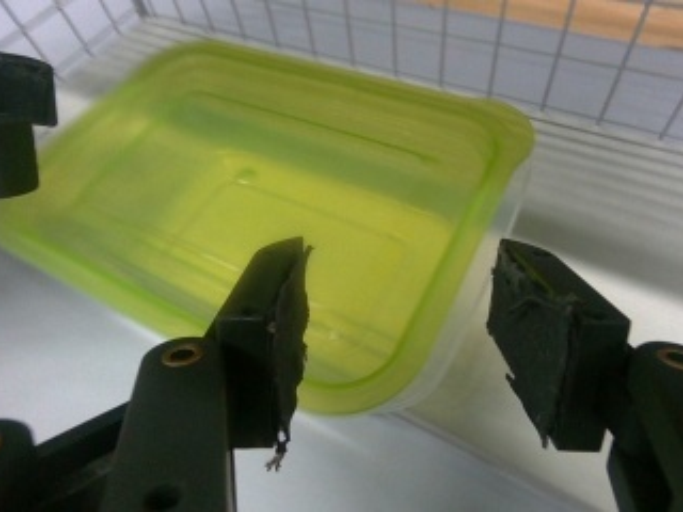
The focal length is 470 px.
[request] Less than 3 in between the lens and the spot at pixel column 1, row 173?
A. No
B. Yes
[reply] A. No
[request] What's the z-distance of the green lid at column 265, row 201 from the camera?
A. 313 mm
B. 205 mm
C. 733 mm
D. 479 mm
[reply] B. 205 mm
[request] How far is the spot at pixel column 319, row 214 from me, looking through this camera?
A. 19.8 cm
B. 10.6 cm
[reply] A. 19.8 cm
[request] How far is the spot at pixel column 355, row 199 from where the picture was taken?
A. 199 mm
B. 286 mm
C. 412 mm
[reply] A. 199 mm
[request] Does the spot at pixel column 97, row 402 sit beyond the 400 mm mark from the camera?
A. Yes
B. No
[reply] B. No
